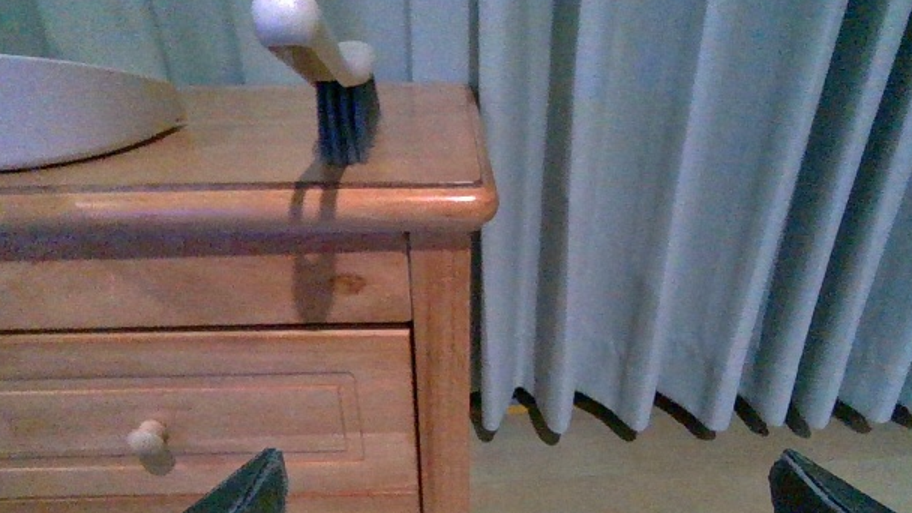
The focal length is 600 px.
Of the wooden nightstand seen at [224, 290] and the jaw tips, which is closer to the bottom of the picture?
the jaw tips

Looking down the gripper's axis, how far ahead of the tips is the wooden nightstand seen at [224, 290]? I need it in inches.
10.6 in

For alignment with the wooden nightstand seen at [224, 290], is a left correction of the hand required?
yes

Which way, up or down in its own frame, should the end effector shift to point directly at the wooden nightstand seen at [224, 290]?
down

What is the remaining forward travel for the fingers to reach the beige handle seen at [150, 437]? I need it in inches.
9.9 in

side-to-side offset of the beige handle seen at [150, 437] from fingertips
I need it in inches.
9.4 in left

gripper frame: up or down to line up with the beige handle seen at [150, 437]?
down

